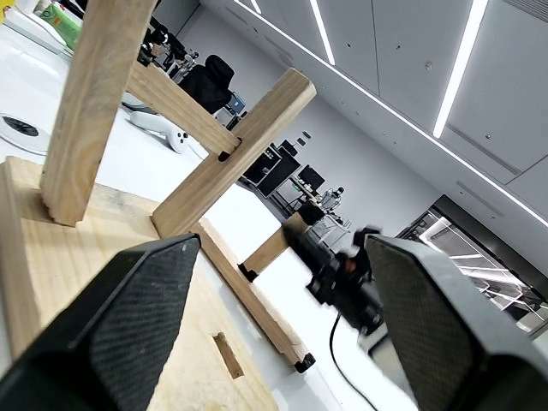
Which is at a greater distance from the camera, the surface at (297,101) or the surface at (66,302)?
(A) the surface at (66,302)
(B) the surface at (297,101)
-> B
Given the surface at (175,98) and the surface at (20,38), return the one closer to the camera.
(A) the surface at (175,98)
(B) the surface at (20,38)
-> A
how far away is the surface at (285,332) from the camera in this shot
(A) 28 cm
(B) 57 cm
-> A
please estimate depth for the surface at (190,313)
(A) 83 cm
(B) 41 cm
(C) 20 cm
-> C
distance camera the surface at (55,228)
(A) 17 cm
(B) 9 cm
(C) 30 cm
-> A
